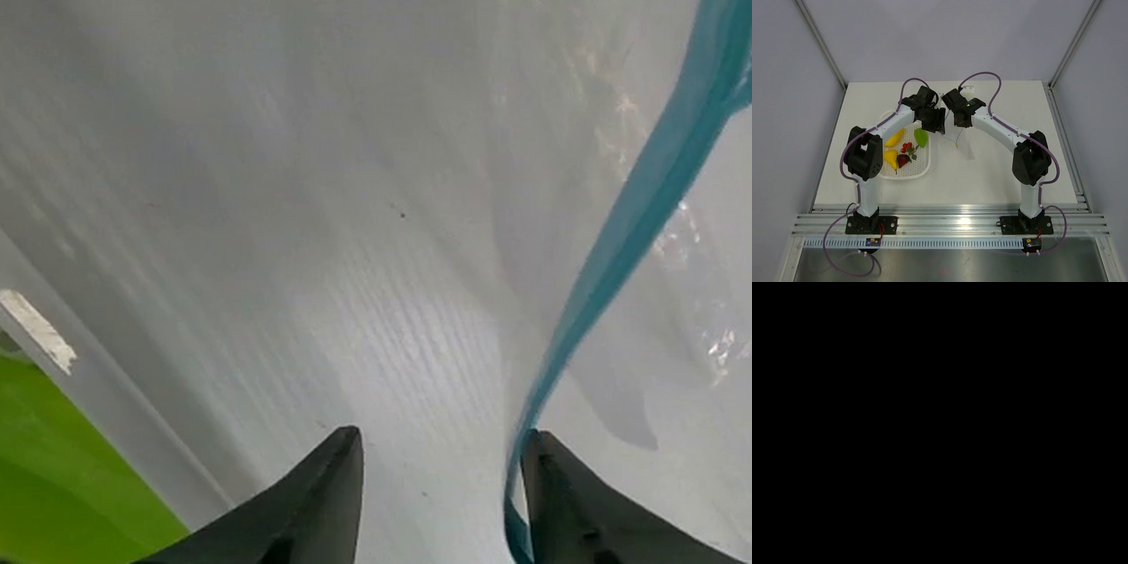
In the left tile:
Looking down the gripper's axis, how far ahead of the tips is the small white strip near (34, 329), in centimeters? Close to 4.5 cm.
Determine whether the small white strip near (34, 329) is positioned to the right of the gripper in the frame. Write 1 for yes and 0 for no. 0
